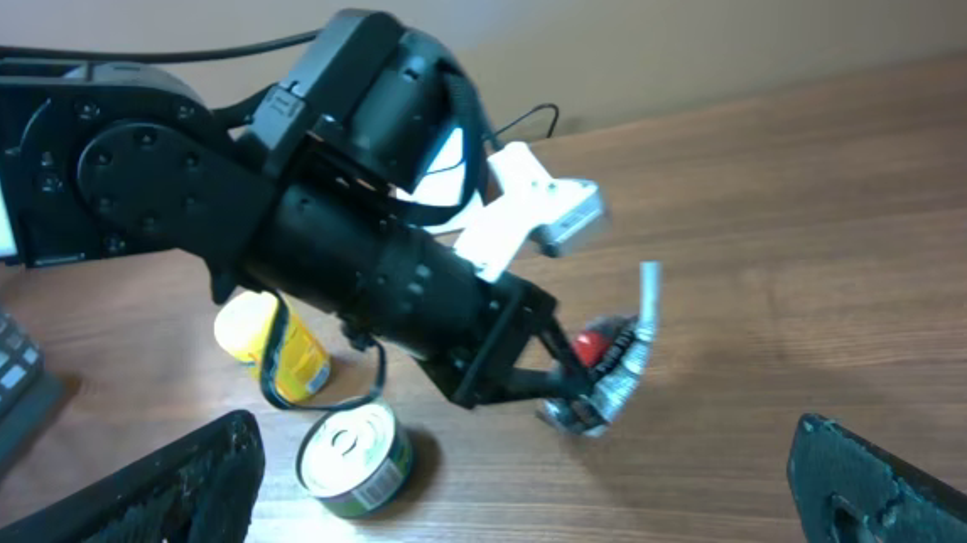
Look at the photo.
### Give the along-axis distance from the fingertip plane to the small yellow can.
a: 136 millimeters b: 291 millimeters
b

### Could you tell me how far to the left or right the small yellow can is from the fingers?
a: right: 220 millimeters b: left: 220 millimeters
b

